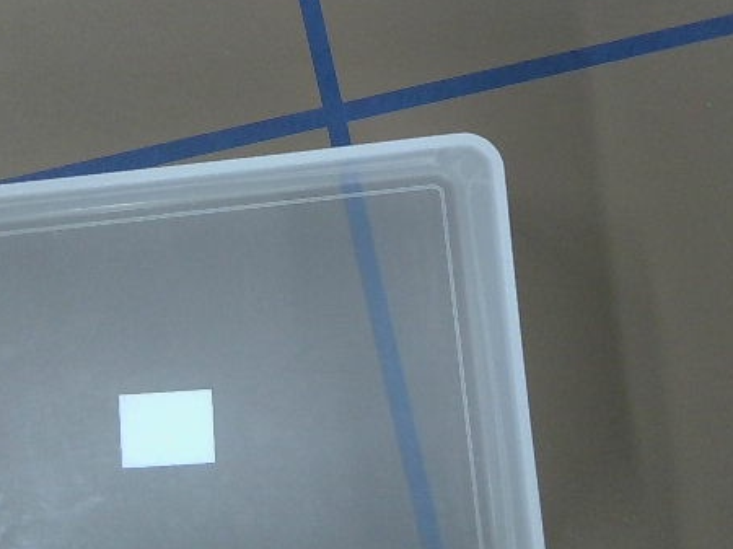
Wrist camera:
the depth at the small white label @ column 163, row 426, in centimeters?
It's about 37 centimeters away.
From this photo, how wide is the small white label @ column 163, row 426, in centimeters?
I'd estimate 4 centimeters.
